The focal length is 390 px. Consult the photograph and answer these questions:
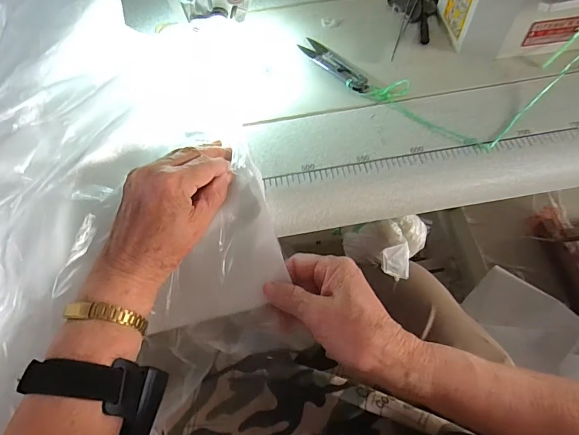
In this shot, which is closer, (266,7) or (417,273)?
(266,7)

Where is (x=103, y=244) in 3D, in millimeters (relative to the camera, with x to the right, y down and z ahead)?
(-143, 20, 302)

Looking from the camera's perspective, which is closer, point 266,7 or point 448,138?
point 448,138

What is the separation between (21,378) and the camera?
0.856ft

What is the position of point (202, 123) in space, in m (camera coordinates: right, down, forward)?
(-0.084, -0.090, 0.379)

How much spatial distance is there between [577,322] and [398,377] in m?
0.62

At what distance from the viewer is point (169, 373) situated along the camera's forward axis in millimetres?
334

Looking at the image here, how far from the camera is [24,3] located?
37.0cm

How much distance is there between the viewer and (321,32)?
438 mm

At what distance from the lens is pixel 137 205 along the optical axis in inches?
11.31

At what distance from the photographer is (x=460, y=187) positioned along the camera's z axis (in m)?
0.35

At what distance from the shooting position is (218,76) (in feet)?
1.32

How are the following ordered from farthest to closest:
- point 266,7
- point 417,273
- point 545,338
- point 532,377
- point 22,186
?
point 545,338 > point 417,273 > point 266,7 > point 22,186 > point 532,377

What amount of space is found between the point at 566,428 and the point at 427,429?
13.5 cm

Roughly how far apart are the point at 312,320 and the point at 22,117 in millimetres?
275

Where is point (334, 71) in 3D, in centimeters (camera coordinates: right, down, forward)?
(4.6, -15.0, 40.5)

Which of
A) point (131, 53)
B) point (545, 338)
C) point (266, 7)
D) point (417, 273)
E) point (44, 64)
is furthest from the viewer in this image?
point (545, 338)

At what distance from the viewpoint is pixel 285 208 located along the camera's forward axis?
339mm

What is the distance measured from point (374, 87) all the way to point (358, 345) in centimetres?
25.3

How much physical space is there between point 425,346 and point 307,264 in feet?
0.34

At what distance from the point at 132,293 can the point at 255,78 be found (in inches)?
9.77

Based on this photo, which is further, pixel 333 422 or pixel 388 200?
pixel 333 422

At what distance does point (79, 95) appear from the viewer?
333 mm
